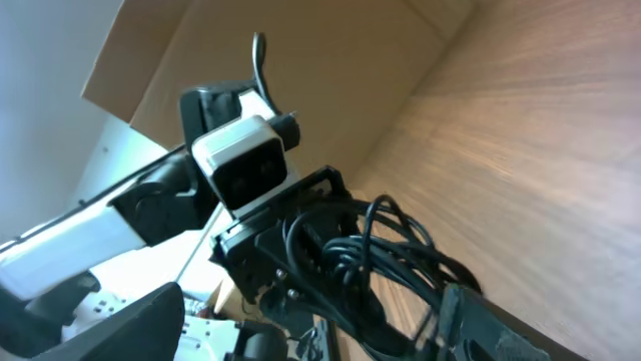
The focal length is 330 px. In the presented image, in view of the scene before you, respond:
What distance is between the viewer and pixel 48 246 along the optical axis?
1.033 ft

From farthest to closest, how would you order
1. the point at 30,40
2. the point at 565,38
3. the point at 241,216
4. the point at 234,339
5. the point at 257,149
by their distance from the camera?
the point at 30,40 → the point at 565,38 → the point at 234,339 → the point at 241,216 → the point at 257,149

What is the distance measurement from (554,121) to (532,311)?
228 mm

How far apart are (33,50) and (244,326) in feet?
7.808

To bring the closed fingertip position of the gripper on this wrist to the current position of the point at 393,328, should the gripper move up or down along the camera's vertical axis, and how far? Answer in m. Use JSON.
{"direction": "down", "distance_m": 0.041}

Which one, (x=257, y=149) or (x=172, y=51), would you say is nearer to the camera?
(x=257, y=149)

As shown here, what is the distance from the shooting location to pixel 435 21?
803 millimetres

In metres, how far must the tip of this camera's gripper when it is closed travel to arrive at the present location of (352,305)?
0.075

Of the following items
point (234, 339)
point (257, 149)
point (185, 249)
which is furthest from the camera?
point (185, 249)

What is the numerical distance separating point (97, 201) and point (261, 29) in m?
0.643

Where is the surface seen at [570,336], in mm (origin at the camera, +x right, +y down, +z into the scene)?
(197, 122, 250)

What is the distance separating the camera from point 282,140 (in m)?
0.182

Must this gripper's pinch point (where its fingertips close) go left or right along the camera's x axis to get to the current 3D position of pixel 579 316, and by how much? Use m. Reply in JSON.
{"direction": "right", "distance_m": 0.206}

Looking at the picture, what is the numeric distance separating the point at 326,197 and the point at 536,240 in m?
0.241

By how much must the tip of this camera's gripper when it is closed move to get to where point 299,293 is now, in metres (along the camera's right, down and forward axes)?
(-0.011, 0.038, 0.112)

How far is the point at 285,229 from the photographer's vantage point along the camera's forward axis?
0.195 metres

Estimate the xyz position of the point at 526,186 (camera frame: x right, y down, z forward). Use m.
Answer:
(0.238, 0.007, 0.366)

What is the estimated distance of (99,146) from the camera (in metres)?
2.179

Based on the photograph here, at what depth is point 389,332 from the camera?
162mm

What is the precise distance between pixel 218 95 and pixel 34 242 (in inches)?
9.89

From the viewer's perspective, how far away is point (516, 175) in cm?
38.8

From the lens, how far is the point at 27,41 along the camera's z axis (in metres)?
1.892

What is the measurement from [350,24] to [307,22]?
0.342 ft

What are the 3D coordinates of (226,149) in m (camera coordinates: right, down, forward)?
(-0.045, -0.015, 0.161)

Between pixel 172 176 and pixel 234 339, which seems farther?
pixel 234 339

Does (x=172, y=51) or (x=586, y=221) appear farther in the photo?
(x=172, y=51)

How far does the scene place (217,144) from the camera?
0.162m
